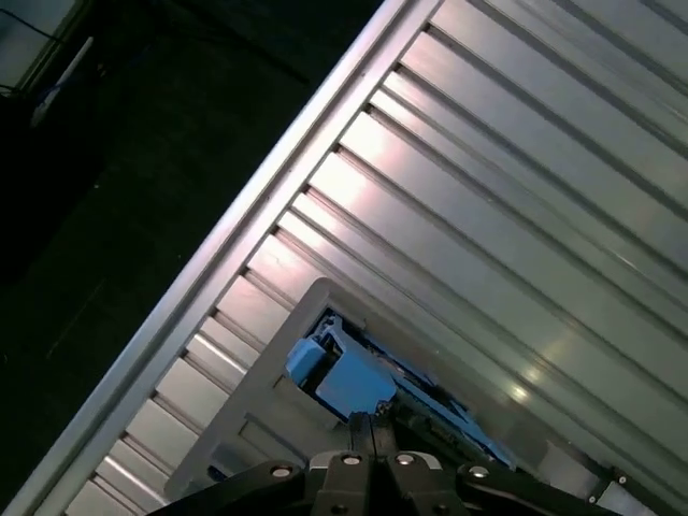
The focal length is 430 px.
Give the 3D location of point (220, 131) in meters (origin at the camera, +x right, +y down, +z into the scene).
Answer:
(-0.332, -0.361, 1.158)

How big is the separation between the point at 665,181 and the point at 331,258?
26.3 centimetres

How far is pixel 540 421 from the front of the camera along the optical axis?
32.4 cm

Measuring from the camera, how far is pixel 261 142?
3.786 feet

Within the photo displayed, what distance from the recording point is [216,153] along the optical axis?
3.793ft

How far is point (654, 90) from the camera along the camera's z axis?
0.325 meters

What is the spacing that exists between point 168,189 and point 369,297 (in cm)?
99.2

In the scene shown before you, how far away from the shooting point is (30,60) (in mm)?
1036

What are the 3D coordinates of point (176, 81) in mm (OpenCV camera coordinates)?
(-457, -504, 1166)

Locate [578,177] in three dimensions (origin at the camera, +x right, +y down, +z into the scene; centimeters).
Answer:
(18.2, -6.6, 32.5)

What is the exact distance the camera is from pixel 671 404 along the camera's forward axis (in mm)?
321

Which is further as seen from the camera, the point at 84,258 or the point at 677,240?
the point at 84,258

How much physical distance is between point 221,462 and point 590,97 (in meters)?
0.388

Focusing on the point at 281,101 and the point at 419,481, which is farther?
the point at 281,101

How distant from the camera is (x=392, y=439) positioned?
0.142 metres

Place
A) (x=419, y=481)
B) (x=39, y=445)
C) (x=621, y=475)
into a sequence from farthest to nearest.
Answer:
(x=39, y=445) → (x=621, y=475) → (x=419, y=481)

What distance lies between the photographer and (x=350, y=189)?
0.331 m

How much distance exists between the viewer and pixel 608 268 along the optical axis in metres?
0.324

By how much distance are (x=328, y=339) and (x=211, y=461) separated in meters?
0.177

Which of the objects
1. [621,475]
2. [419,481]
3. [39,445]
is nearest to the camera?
[419,481]

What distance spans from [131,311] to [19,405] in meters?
0.407

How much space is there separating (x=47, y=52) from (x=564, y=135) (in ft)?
4.010
